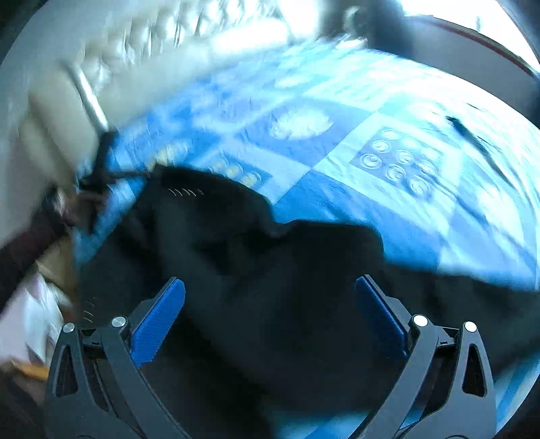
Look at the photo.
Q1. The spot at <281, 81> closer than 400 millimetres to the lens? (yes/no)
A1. No

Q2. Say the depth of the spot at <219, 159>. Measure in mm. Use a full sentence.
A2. Looking through the camera, the spot at <219, 159> is about 365 millimetres away.

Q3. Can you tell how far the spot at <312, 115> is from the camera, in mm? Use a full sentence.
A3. The camera is separated from the spot at <312, 115> by 402 millimetres.

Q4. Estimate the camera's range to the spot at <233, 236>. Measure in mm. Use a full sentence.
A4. The distance from the camera to the spot at <233, 236> comes out to 255 millimetres.

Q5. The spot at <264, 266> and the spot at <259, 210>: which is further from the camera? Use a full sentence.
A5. Of the spot at <264, 266> and the spot at <259, 210>, the one with the larger depth is the spot at <259, 210>.

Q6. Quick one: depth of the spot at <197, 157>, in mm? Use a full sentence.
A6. The spot at <197, 157> is at a depth of 383 millimetres.

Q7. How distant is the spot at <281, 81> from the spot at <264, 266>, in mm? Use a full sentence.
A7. The direct distance between the spot at <264, 266> and the spot at <281, 81> works out to 609 millimetres.

